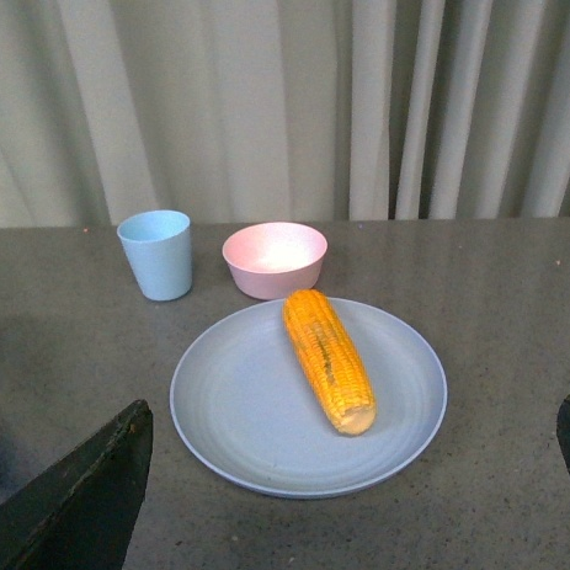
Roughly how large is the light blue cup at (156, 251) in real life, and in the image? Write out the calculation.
Actual size ≈ 10.0 cm
Edge pixels: (151, 212), (163, 300)
Apparent size = √((163 − 151)² + (300 − 212)²) = 89 px
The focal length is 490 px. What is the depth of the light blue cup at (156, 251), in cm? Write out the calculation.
Depth = focal length × actual size / apparent size = 490 × 10.0 / 89 = 55.1 cm
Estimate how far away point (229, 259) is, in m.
0.549
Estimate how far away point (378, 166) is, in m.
0.658
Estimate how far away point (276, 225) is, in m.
0.599
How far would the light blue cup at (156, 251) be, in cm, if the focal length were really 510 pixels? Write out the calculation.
Depth = focal length × actual size / apparent size = 510 × 10.0 / 89 = 57.3 cm
